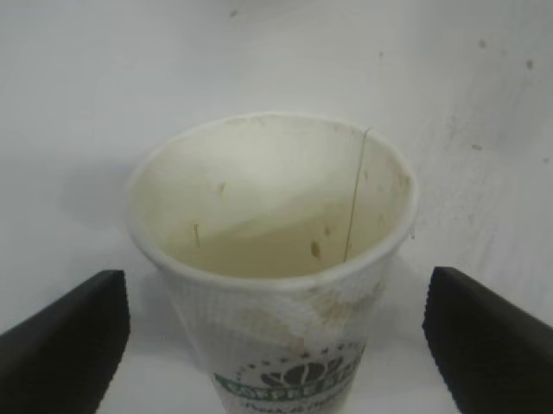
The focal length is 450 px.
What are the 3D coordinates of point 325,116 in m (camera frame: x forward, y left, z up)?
(0.181, -0.018, 0.032)

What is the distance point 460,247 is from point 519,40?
0.090 metres

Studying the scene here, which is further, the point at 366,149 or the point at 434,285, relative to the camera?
the point at 366,149

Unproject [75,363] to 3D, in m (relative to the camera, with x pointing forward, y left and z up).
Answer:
(0.095, 0.043, -0.036)

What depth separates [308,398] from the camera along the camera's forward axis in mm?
149

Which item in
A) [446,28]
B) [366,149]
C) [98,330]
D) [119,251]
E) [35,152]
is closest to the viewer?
[98,330]

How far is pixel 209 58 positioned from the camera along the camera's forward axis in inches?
7.05

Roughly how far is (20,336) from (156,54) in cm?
12.7

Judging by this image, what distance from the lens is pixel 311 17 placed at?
0.553ft

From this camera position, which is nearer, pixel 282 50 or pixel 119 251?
pixel 282 50

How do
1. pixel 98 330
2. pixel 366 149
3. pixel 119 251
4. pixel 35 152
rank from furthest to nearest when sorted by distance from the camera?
pixel 119 251 → pixel 35 152 → pixel 366 149 → pixel 98 330

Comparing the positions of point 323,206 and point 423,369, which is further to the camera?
point 423,369

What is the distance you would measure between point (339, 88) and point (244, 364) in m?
0.110

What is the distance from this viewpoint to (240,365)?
135 mm

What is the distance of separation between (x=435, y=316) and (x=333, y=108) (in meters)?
0.096

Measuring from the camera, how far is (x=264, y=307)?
0.365 ft

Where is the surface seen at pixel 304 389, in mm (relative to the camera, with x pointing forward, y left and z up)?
(144, -7, -63)

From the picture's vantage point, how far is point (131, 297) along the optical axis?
27.7cm

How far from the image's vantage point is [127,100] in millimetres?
193

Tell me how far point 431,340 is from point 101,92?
164mm

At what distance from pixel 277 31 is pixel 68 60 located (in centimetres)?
9.3

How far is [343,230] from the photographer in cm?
19.1

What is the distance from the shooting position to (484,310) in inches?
3.75
